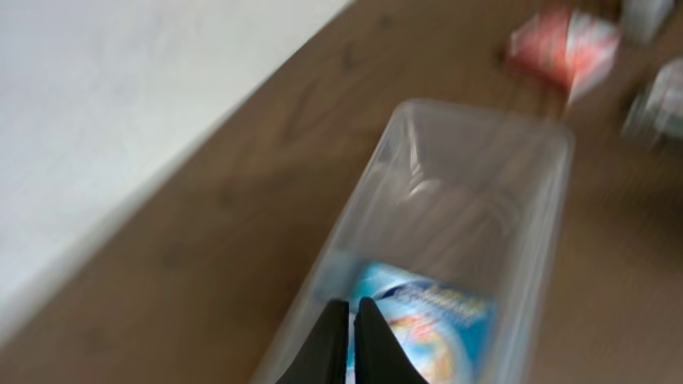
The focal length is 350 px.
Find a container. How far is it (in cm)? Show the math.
Position in the image: (449, 217)
Edge pixels: (329, 238), (545, 280)
Size in the image = sqrt((545 - 329)^2 + (280 - 238)^2) = 220 px
Physical size: about 19.9 cm
Depth = focal length * physical size / size in the image = 350 * 19.9 / 220 = 31.7 cm
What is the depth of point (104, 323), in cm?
34.6
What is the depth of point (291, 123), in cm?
43.6
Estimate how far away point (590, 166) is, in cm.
34.3
